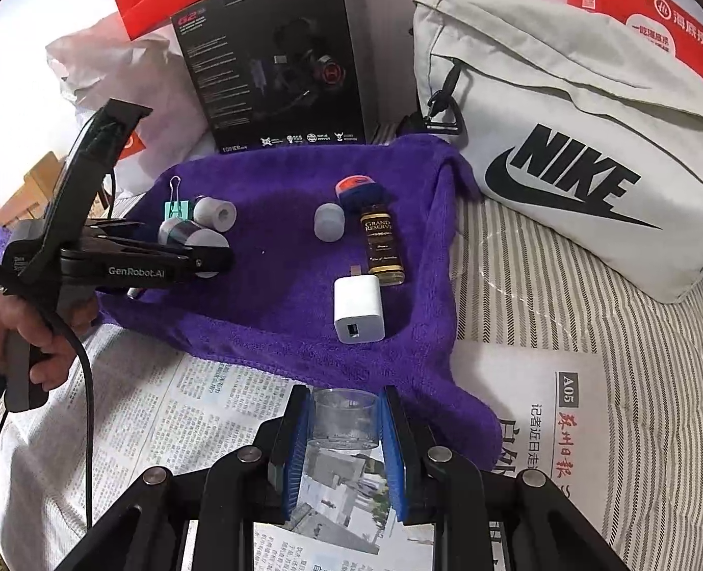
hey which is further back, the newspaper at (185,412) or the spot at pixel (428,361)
The newspaper at (185,412) is more distant.
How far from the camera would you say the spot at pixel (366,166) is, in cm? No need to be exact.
27 cm, roughly.
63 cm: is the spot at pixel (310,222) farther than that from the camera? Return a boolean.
False
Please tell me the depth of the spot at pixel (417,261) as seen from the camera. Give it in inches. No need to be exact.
It's about 8 in away.
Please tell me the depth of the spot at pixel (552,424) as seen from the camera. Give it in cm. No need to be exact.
The camera is 13 cm from the spot at pixel (552,424).
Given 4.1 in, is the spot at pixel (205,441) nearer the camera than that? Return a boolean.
False
